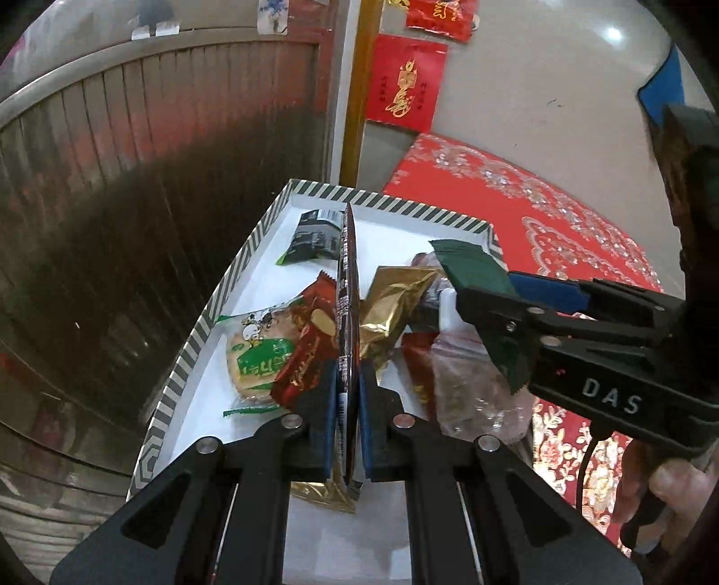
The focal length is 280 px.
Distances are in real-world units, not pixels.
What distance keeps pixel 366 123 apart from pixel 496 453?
2.627ft

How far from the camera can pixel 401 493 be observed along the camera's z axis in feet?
0.445

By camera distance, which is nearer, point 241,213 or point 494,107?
point 241,213

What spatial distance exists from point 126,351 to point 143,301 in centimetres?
6.8

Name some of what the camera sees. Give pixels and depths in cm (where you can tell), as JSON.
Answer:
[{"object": "clear plastic bag", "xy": [472, 387]}, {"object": "red floral cloth", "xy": [539, 216], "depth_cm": 40.4}, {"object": "cracker pack", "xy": [256, 356], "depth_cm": 14.6}, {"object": "thin dark coffee sachet", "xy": [347, 288], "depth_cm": 13.0}, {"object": "black pouch", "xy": [315, 239], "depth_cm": 22.8}, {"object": "red wrapper", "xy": [310, 356], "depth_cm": 13.8}]

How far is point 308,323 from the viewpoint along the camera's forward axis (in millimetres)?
155

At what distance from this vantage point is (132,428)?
28.3 cm

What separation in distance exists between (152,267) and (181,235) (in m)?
0.059

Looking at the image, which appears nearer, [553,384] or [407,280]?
[553,384]

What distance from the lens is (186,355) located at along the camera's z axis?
14.4 centimetres

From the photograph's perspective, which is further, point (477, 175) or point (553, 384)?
point (477, 175)

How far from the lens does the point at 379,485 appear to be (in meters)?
0.138

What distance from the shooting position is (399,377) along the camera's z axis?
184 millimetres

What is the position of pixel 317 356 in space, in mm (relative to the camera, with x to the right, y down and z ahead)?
(-14, 31, 139)

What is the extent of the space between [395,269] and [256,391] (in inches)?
4.93

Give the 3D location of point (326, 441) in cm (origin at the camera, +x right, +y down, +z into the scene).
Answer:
(-0.5, 4.1, 7.1)

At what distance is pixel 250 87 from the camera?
11.69 inches

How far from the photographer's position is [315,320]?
155 mm
